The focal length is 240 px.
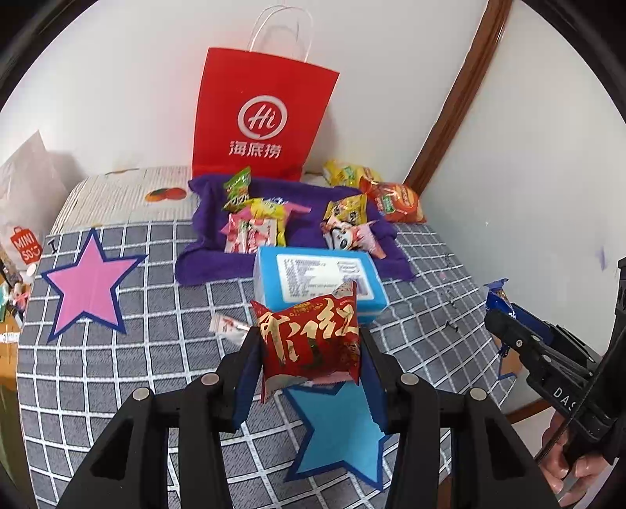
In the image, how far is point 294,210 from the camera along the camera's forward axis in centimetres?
34.0

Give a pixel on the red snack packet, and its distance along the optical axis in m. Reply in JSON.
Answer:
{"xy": [311, 344], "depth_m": 0.102}

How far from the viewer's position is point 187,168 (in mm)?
448

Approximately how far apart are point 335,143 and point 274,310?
513 millimetres

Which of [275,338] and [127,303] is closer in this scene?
[275,338]

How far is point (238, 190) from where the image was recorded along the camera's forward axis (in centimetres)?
35.9

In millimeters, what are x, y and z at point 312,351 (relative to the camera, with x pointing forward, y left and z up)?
(102, -2, -35)

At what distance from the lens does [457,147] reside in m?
0.59

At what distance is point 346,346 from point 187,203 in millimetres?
391

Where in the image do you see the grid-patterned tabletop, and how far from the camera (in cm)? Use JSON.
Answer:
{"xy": [156, 352], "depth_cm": 21.1}

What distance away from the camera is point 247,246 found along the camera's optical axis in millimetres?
319

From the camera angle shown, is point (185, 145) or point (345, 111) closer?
point (185, 145)

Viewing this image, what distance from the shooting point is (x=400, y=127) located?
58.0 cm

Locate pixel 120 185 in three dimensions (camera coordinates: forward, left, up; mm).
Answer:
(350, 380, 175)

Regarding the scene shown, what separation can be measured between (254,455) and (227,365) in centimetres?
17.0

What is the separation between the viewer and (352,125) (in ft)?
1.77

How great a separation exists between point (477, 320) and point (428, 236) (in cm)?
25.7

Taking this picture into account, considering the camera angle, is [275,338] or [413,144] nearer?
[275,338]

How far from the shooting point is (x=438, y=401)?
0.06 meters
